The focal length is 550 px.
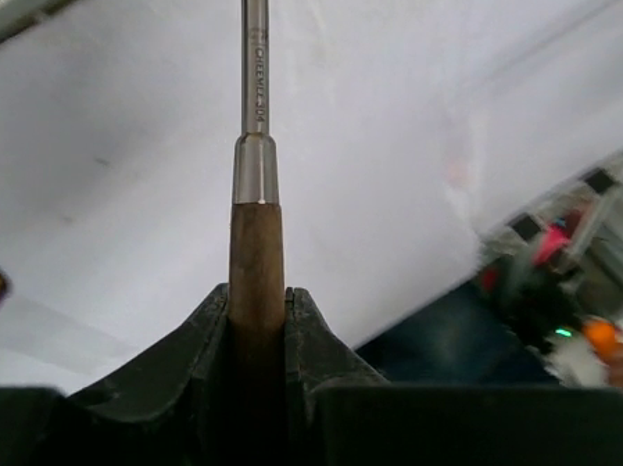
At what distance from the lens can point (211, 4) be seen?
223 millimetres

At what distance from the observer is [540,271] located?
0.86 meters

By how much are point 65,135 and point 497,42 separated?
271mm

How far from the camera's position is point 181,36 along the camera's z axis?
0.23 meters

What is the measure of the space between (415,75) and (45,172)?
0.719 feet

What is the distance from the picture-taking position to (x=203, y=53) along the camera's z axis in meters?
0.24

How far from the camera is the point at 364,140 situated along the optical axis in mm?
364

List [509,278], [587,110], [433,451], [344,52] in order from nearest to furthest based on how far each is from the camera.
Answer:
[433,451], [344,52], [587,110], [509,278]

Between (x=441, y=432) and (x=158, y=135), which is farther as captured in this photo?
(x=158, y=135)

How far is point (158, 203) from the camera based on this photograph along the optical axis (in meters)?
0.30

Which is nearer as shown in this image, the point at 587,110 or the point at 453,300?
the point at 587,110

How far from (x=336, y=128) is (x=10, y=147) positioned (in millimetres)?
184

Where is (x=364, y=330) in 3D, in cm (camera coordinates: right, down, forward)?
(6.8, 12.8, 71.5)

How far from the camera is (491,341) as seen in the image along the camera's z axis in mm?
856

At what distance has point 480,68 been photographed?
369 mm

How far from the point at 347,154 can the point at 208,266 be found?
0.12m

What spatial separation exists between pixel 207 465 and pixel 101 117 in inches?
7.51

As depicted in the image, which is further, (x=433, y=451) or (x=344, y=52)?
(x=344, y=52)

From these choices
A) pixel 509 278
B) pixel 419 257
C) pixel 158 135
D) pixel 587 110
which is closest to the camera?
pixel 158 135

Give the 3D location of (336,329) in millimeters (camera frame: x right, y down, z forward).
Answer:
(29, 115, 652)

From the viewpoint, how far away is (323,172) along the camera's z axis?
1.207 feet

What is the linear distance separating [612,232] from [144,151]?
2.50 metres

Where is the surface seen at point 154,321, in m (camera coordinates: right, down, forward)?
(-0.119, 0.067, 0.406)
